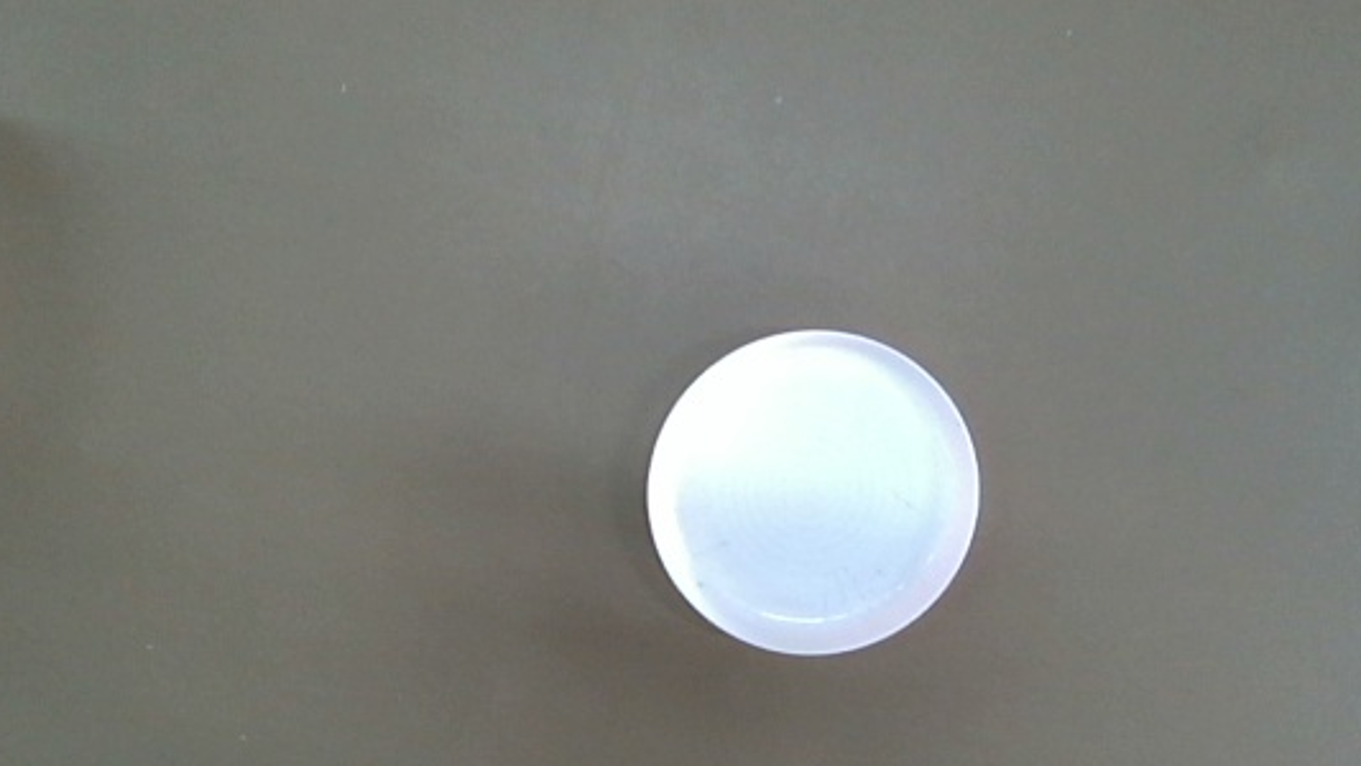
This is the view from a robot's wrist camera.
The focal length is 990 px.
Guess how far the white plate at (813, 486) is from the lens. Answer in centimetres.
56.2 centimetres
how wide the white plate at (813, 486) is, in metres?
0.182 metres
